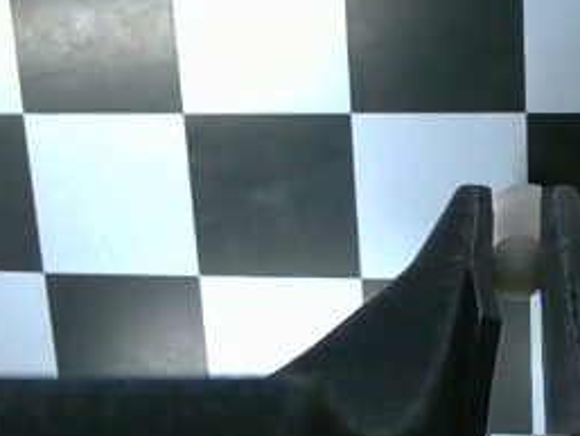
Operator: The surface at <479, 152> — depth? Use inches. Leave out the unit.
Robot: 7
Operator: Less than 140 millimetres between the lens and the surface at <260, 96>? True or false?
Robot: False
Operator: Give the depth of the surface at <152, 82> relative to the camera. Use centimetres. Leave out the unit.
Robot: 19
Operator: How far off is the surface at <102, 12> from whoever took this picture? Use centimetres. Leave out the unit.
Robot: 19
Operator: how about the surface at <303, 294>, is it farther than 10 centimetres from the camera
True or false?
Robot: True
